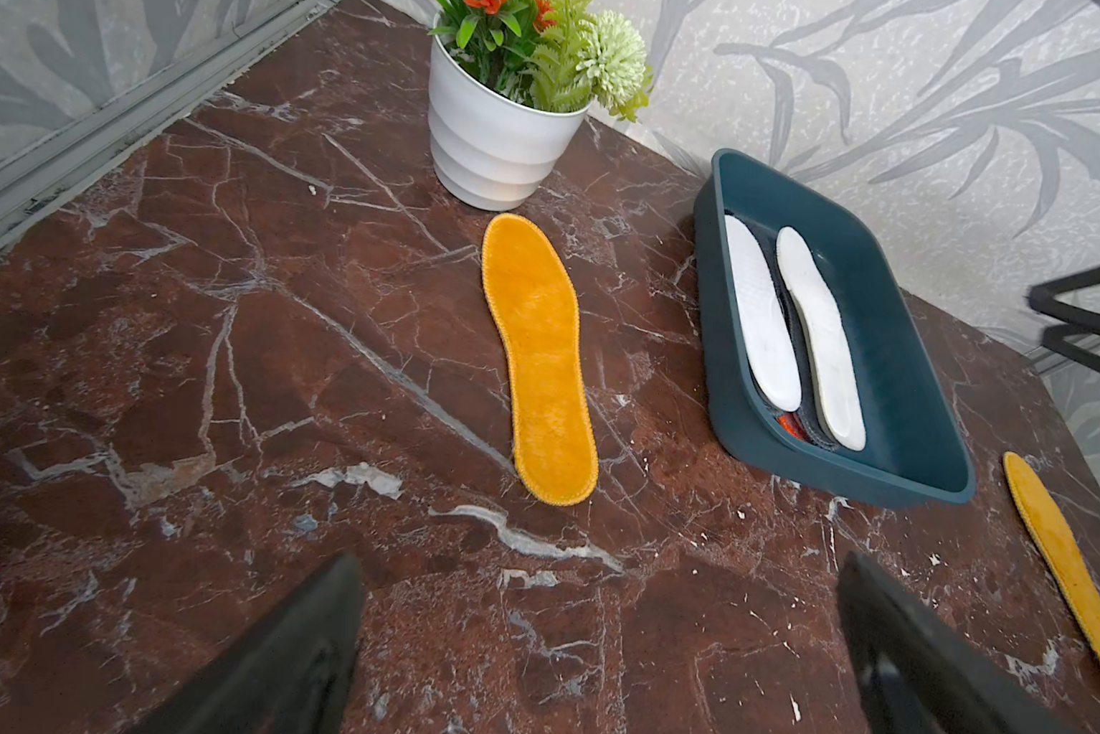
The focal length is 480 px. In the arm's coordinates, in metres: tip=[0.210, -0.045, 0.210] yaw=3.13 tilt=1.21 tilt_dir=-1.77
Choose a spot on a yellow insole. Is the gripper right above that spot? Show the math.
Yellow insole: pixel (528, 288)
Where the gripper would land: (415, 675)
Error right in the picture ≈ 0.029 m
Error up in the picture ≈ 0.244 m
Picture right, in the arm's axes = (cos(yaw), sin(yaw)) = (cos(3.13), sin(3.13)) = (-1.000, 0.012)
Picture up, in the arm's axes = (-sin(yaw), cos(yaw)) = (-0.012, -1.000)
Move = error right · picture right + error up · picture up = 0.029 · (-1.000, 0.012) + 0.244 · (-0.012, -1.000) = (-0.032, -0.244) m
Target = tip + move = (0.210, -0.045) + (-0.032, -0.244) = (0.178, -0.289) m
Length of the move = √((-0.032)² + (-0.244)²) = 0.246 m
Lined up (within 0.02 m)? 0.246 ≥ 0.02, so no
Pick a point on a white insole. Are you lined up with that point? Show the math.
White insole: pixel (758, 303)
Where the gripper would land: (415, 675)
Error right in the picture ≈ 0.235 m
Error up in the picture ≈ 0.272 m
Picture right, in the arm's axes = (cos(yaw), sin(yaw)) = (cos(3.13), sin(3.13)) = (-1.000, 0.012)
Picture up, in the arm's axes = (-sin(yaw), cos(yaw)) = (-0.012, -1.000)
Move = error right · picture right + error up · picture up = 0.235 · (-1.000, 0.012) + 0.272 · (-0.012, -1.000) = (-0.238, -0.269) m
Target = tip + move = (0.210, -0.045) + (-0.238, -0.269) = (-0.028, -0.314) m
Length of the move = √((-0.238)² + (-0.269)²) = 0.359 m
Lined up (within 0.02 m)? 0.359 ≥ 0.02, so no
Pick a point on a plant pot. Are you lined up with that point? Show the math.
Plant pot: pixel (500, 144)
Where the gripper would land: (415, 675)
Error right in the picture ≈ -0.026 m, after correcting for the viewing angle (in raw pixels, the point is right of the landing spot)
Error up in the picture ≈ 0.298 m
Picture right, in the arm's axes = (cos(yaw), sin(yaw)) = (cos(3.13), sin(3.13)) = (-1.000, 0.012)
Picture up, in the arm's axes = (-sin(yaw), cos(yaw)) = (-0.012, -1.000)
Move = error right · picture right + error up · picture up = -0.026 · (-1.000, 0.012) + 0.298 · (-0.012, -1.000) = (0.022, -0.298) m
Target = tip + move = (0.210, -0.045) + (0.022, -0.298) = (0.232, -0.343) m
Length of the move = √(0.022² + (-0.298)²) = 0.299 m
Lined up (within 0.02 m)? 0.299 ≥ 0.02, so no
